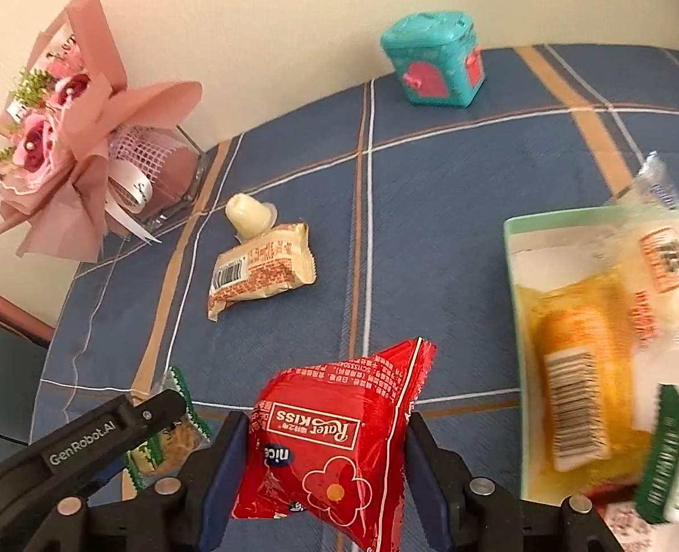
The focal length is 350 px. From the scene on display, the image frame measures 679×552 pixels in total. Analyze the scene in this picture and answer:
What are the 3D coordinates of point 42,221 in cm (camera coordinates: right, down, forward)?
(-32.9, -7.7, 28.4)

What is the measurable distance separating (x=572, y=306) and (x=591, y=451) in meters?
0.063

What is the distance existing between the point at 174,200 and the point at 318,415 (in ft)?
1.404

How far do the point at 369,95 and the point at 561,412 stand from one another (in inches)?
15.08

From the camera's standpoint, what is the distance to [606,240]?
0.152 m

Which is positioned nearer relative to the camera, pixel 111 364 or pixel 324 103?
pixel 111 364

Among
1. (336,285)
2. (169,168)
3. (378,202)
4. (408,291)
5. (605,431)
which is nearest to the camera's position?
(605,431)

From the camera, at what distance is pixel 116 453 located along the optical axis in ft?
0.345

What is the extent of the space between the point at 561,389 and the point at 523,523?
0.084 metres

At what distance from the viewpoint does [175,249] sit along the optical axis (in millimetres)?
389

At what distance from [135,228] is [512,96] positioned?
0.430 m

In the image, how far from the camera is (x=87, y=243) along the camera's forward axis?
333 millimetres

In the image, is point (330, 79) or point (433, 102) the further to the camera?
point (330, 79)

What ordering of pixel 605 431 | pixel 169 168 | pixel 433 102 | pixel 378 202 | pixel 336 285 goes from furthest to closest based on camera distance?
pixel 169 168 > pixel 433 102 > pixel 378 202 > pixel 336 285 > pixel 605 431

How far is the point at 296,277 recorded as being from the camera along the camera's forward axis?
0.244 metres

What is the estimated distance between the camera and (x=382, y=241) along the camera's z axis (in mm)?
254

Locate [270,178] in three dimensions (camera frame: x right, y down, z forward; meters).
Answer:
(-0.074, -0.107, 0.367)

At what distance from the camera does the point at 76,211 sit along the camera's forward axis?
0.311 meters

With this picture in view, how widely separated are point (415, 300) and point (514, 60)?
0.326 meters

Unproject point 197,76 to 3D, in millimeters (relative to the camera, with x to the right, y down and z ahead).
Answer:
(-187, -283, 398)

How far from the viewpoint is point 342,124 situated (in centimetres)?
36.5

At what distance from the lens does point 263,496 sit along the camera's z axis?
9.5 cm

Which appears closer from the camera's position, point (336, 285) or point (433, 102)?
point (336, 285)
